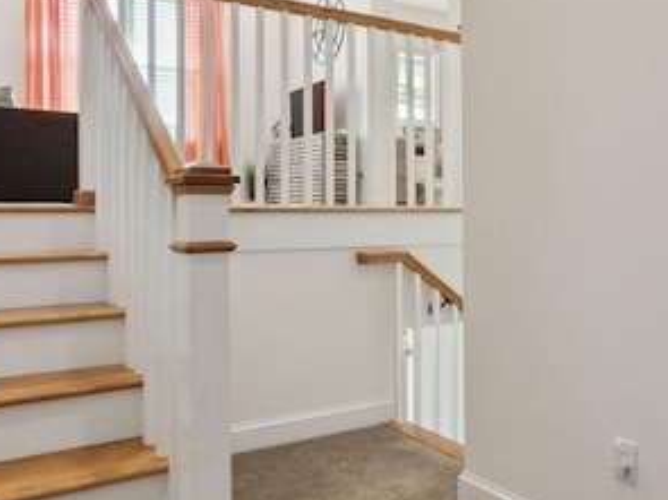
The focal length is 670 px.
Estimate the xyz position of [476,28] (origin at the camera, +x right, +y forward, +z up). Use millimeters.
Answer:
(490, 2189, 755)

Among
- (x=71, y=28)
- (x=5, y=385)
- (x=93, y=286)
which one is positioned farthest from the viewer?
(x=71, y=28)

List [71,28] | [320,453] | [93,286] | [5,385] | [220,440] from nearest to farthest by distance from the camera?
[220,440], [5,385], [93,286], [320,453], [71,28]

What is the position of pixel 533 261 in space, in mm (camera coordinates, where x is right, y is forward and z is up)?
(619, 2003, -33)

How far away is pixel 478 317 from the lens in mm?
2243

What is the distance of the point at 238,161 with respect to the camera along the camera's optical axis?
10.4ft

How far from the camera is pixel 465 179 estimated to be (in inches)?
89.4

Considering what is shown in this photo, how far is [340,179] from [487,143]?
2718 mm

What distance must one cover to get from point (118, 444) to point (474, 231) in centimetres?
126

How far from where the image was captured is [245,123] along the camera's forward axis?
6694 millimetres

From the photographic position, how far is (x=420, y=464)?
8.95 ft

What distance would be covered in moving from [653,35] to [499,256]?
838 millimetres

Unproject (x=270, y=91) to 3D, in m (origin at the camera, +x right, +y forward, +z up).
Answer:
(-0.62, 6.87, 1.64)

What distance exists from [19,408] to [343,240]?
1.66m

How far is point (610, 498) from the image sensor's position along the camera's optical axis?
5.82 feet

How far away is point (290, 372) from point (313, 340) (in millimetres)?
173

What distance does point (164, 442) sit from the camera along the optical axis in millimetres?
1813

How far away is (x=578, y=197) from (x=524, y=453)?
2.71 ft

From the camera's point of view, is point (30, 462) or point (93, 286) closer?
point (30, 462)

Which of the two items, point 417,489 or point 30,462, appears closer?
point 30,462

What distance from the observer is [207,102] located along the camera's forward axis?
3140 mm

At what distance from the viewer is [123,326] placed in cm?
214

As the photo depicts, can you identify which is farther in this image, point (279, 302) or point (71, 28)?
point (71, 28)
